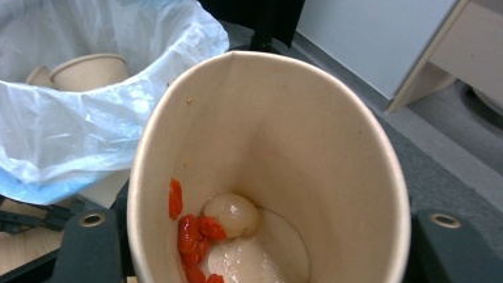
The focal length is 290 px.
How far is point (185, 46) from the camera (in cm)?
25.8
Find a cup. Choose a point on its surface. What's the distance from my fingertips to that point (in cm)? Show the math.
Where the fingertips would meet: pixel (248, 164), depth ≈ 11.2 cm
Cup: pixel (262, 131), depth ≈ 13.1 cm
Ahead = object depth - fingertip depth = 13.1 - 11.2 = 1.9 cm
Right of the fingertips ≈ 0.8 cm
Down from the fingertips ≈ -1.4 cm
Total distance = √(ahead² + right² + down²) = √(1.9² + 0.8² + (-1.4)²) = 2.5 cm
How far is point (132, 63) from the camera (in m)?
0.368
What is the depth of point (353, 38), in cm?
151.9
